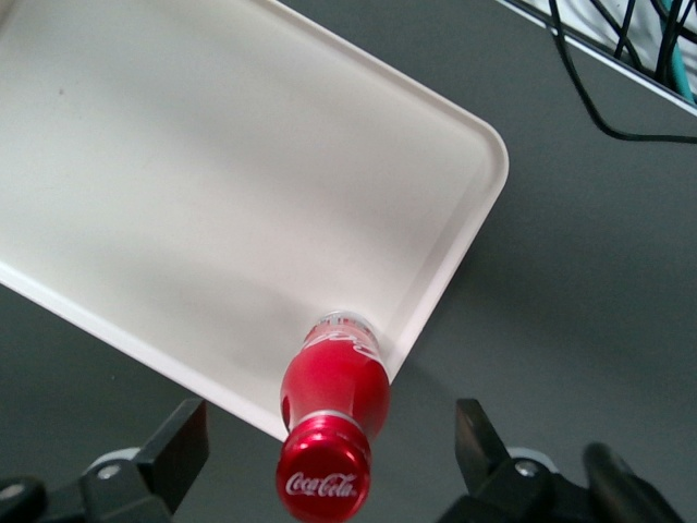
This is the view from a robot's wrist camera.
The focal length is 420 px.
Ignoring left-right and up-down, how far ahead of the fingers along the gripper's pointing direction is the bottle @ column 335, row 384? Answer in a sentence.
The bottle @ column 335, row 384 is 17 mm ahead.
